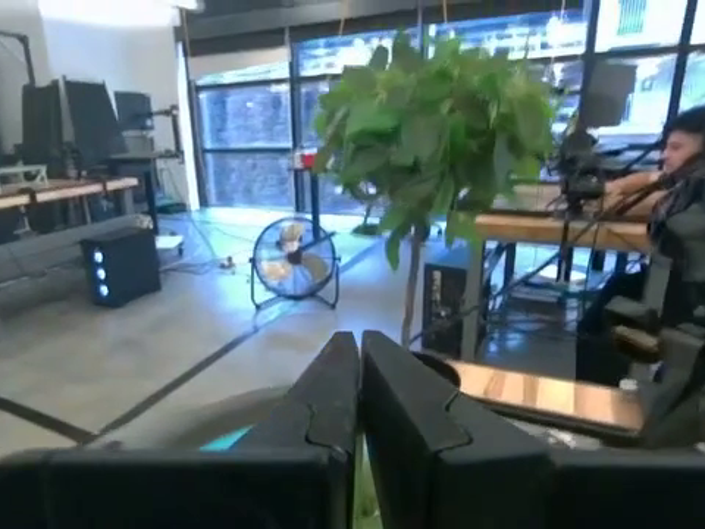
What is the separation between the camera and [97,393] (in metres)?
2.145

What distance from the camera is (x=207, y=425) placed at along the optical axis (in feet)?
0.773

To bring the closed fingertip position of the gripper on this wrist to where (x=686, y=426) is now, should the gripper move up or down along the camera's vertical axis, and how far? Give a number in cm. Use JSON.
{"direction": "down", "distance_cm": 8.7}

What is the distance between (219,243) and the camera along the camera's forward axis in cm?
441.1

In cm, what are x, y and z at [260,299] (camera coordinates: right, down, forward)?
(-64.3, 24.0, 327.3)

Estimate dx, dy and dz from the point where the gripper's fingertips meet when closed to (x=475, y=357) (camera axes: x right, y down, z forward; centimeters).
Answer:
(46.8, 34.2, 176.5)

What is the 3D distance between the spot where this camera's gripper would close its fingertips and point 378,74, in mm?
320

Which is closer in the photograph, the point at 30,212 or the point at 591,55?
the point at 30,212

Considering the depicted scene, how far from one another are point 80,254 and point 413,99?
353.5 cm

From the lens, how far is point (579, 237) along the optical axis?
158.1 centimetres

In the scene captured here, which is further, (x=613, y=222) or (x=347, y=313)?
(x=347, y=313)

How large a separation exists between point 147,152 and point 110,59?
99.5 cm

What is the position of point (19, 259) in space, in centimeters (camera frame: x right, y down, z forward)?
(-211.7, -3.3, 286.6)

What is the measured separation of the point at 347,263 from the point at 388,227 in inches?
142.32

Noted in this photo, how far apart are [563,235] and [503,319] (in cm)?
95.6

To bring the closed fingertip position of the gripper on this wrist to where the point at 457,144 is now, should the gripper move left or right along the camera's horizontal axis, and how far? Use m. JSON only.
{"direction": "right", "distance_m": 0.075}

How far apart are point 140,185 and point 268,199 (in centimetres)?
165.8

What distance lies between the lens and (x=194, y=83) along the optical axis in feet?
16.565

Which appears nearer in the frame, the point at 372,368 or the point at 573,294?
the point at 372,368

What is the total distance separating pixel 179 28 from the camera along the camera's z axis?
4.815 meters

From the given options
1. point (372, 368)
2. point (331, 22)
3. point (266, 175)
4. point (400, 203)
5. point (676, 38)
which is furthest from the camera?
point (266, 175)

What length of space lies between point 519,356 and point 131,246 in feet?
8.394

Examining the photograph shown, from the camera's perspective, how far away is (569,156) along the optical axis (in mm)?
1694

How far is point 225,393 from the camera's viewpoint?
2152 mm

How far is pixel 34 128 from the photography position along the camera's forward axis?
10.801 feet

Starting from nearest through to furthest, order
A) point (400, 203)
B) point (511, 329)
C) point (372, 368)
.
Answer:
point (372, 368) → point (400, 203) → point (511, 329)

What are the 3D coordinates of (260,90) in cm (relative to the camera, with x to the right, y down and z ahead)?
(-95.6, -179.4, 486.4)
